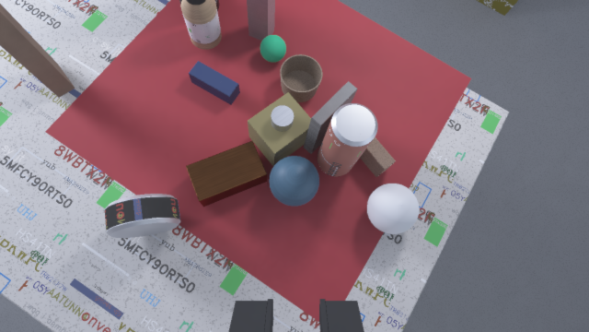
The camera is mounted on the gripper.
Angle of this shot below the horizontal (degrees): 73
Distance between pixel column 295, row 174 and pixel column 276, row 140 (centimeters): 5
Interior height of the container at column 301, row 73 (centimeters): 4
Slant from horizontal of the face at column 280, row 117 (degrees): 0
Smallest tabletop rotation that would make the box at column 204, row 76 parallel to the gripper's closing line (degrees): 30
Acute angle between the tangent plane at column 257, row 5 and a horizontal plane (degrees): 90
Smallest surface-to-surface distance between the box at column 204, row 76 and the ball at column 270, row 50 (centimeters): 6
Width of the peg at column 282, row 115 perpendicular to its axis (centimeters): 3
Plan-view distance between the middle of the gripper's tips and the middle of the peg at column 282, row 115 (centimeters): 21
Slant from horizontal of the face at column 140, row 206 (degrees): 13
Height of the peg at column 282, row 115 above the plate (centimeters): 2
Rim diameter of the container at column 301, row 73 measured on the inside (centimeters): 6
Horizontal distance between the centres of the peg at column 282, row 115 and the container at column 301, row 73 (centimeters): 9
